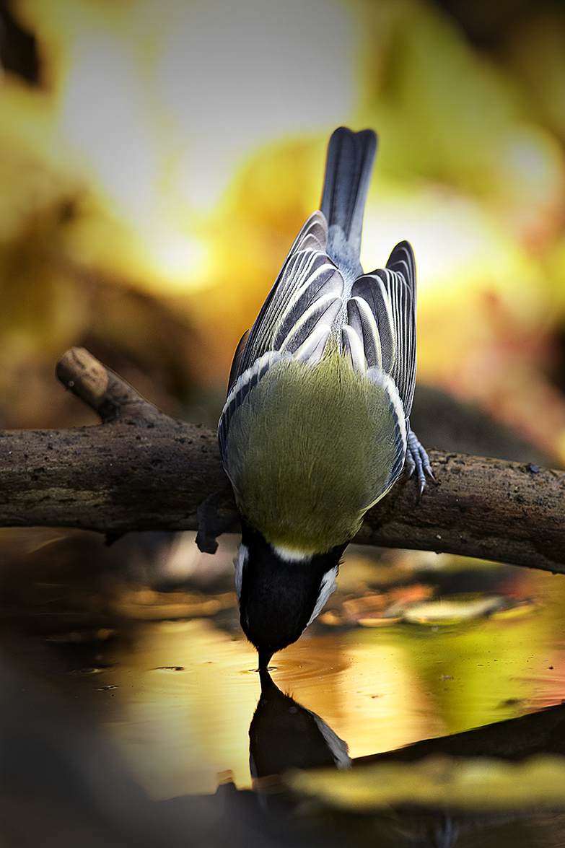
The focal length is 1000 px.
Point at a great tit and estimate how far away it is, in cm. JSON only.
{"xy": [320, 406], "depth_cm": 23.2}
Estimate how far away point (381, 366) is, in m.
0.243
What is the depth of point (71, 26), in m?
0.329
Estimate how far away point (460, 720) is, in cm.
20.6
